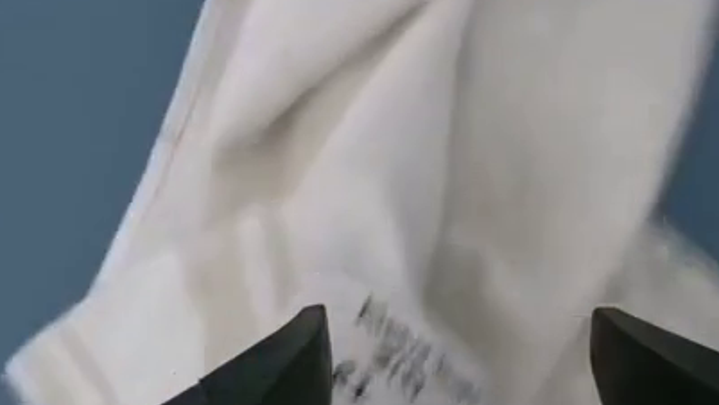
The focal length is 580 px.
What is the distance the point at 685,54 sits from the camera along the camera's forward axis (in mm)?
217

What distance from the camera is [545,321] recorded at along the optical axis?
18.4 cm

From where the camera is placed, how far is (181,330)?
0.17 m

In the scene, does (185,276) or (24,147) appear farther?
(24,147)

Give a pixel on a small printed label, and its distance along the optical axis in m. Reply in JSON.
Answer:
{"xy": [415, 371], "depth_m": 0.133}

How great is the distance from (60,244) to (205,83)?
0.264ft

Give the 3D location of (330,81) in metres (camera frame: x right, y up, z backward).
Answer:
(-0.010, 0.043, -0.216)

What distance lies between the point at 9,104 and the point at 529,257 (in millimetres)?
213

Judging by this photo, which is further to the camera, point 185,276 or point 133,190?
point 133,190

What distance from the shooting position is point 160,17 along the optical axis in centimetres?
25.3

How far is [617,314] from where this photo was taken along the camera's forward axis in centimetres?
9.8

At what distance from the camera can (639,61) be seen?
0.714 feet

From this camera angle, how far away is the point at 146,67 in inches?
9.67

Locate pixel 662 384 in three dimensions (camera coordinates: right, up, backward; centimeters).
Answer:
(4.3, -2.6, -7.7)

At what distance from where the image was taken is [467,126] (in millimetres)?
215

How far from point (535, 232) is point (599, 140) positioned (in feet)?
0.14

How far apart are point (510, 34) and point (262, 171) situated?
108 millimetres
